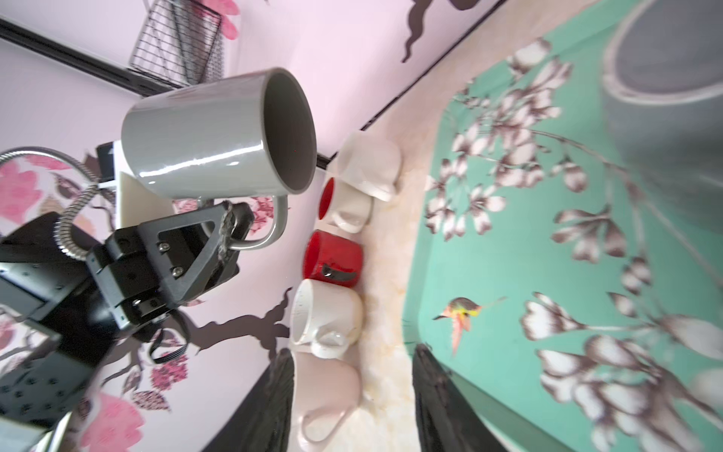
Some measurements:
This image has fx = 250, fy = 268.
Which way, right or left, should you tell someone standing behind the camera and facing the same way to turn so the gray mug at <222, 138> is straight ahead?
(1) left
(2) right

(1) left

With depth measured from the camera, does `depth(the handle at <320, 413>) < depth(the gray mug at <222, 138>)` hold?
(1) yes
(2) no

(2) no

